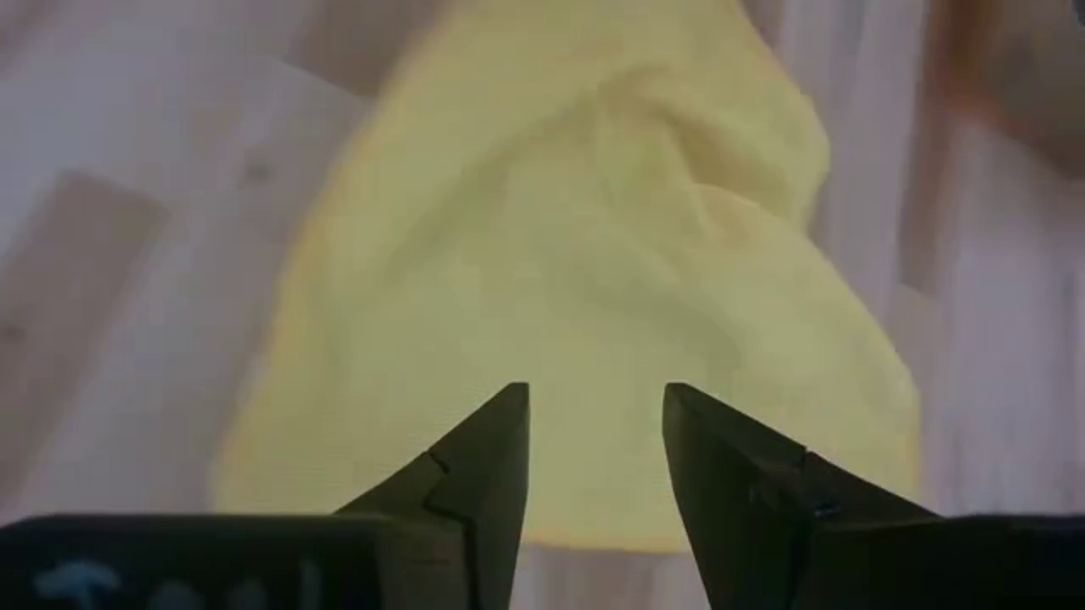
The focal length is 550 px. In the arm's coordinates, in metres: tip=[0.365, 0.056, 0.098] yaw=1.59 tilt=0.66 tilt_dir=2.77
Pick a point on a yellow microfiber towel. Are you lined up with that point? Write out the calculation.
Yellow microfiber towel: pixel (555, 244)
Where the gripper would land if lowered straight down: (491, 421)
Error right in the picture ≈ 0.024 m
Error up in the picture ≈ 0.074 m
Picture right, in the arm's axes = (cos(yaw), sin(yaw)) = (cos(1.59), sin(1.59)) = (-0.019, 1.000)
Picture up, in the arm's axes = (-sin(yaw), cos(yaw)) = (-1.000, -0.019)
Move = error right × picture right + error up × picture up = 0.024 × (-0.019, 1.000) + 0.074 × (-1.000, -0.019) = (-0.074, 0.023) m
New position = tip + move = (0.365, 0.056) + (-0.074, 0.023) = (0.291, 0.079) m
Distance to move = √((-0.074)² + 0.023²) = 0.077 m
Lined up (within 0.02 m)? 0.077 ≥ 0.02, so no
